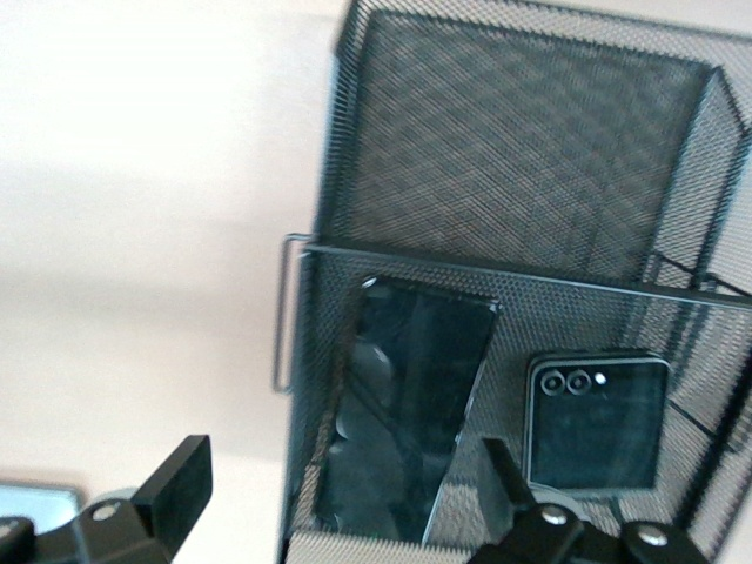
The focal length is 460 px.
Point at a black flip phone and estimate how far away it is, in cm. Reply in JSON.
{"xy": [596, 423], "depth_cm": 24.4}
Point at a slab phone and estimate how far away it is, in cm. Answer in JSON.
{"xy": [400, 413], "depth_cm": 25.3}
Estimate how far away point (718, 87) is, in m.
0.317
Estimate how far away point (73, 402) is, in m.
0.408
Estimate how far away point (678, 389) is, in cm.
26.9
